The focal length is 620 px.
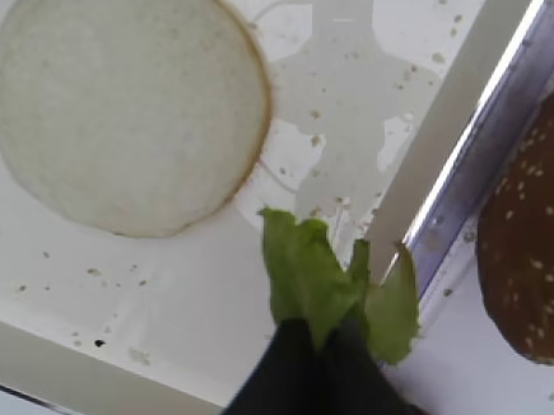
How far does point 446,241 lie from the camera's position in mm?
240

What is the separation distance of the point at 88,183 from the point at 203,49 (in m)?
0.07

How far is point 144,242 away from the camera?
0.25m

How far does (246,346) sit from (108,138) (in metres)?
0.10

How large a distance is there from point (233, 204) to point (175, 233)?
0.081 feet

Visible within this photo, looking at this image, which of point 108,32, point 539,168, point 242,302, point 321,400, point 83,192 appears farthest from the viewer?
point 242,302

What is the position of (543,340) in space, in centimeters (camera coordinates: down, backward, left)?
(3.5, -16.1, -7.0)

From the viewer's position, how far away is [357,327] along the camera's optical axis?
0.379 ft

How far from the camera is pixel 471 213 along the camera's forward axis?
0.771ft

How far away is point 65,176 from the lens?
0.23 meters

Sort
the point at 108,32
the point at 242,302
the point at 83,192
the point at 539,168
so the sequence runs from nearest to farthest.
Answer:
the point at 539,168 → the point at 108,32 → the point at 83,192 → the point at 242,302

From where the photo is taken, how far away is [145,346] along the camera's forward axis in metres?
0.27

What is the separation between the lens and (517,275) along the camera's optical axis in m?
0.17

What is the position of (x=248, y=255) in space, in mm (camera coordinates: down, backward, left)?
(19, -249, 11)

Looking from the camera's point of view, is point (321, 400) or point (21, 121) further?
point (21, 121)

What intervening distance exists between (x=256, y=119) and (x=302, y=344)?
0.12 m

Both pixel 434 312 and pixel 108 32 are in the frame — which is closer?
pixel 108 32

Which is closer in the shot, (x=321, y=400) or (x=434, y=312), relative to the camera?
(x=321, y=400)

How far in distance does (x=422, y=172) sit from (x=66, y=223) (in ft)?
0.46

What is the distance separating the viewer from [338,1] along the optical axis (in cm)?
21.3

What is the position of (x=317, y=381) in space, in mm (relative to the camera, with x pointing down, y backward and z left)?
(30, -106, -7)

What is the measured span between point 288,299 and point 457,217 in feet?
0.45

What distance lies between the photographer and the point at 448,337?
0.835ft
